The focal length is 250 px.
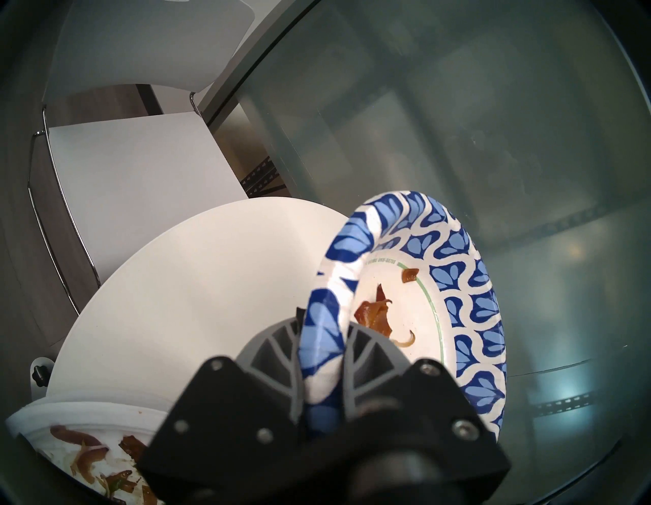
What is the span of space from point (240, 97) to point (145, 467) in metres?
1.062

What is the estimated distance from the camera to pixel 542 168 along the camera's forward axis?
20.58 inches

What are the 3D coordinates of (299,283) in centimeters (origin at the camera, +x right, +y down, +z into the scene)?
(-3.9, 5.3, 40.4)

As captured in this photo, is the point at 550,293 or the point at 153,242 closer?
the point at 153,242

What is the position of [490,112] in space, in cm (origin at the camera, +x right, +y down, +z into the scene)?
(40.8, -33.9, 53.4)

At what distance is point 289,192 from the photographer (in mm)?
1023

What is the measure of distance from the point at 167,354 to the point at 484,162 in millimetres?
755

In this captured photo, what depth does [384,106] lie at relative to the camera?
653mm

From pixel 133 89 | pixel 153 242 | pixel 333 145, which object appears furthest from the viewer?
pixel 133 89

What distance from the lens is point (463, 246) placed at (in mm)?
172

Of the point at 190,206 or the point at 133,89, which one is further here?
the point at 133,89

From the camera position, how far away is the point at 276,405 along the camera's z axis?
6.3 centimetres

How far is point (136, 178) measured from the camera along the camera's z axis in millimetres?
510

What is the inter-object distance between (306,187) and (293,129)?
20.2 centimetres

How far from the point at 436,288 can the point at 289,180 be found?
0.814 m

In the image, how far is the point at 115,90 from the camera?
0.928 meters

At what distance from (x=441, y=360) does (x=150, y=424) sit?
260mm

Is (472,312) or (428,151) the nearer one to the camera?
(472,312)

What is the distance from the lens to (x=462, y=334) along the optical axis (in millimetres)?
183

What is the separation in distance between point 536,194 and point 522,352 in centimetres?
51.3

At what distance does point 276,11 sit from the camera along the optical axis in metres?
0.588

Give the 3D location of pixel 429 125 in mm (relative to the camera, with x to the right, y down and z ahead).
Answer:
(280, -332, 620)

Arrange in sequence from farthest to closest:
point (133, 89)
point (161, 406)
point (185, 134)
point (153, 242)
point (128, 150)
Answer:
point (133, 89), point (185, 134), point (128, 150), point (153, 242), point (161, 406)
